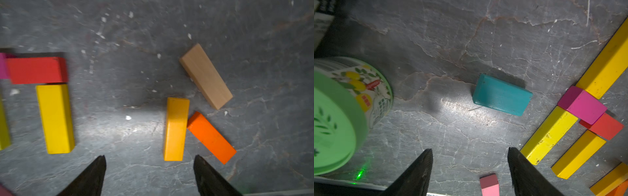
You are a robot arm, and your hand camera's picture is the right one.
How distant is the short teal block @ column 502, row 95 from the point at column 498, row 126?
Roughly 53 mm.

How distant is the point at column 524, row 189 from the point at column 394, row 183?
Roughly 83 mm.

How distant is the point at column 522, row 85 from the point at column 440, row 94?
Roughly 97 mm.

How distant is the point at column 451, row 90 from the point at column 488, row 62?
Roughly 49 mm.

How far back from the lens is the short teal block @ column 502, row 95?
Roughly 116 mm.

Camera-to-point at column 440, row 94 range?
Roughly 121 mm.

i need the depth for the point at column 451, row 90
Roughly 121 mm.

